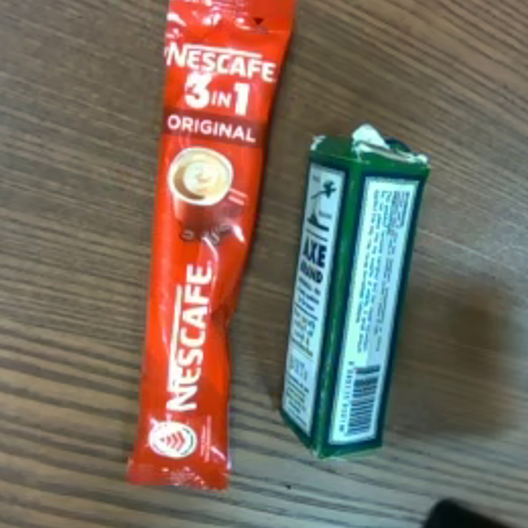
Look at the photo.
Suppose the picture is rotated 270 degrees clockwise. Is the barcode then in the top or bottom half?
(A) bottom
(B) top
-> (B)
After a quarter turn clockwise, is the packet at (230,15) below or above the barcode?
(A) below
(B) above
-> (B)
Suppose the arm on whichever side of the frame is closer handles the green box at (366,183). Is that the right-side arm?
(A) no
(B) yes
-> (B)
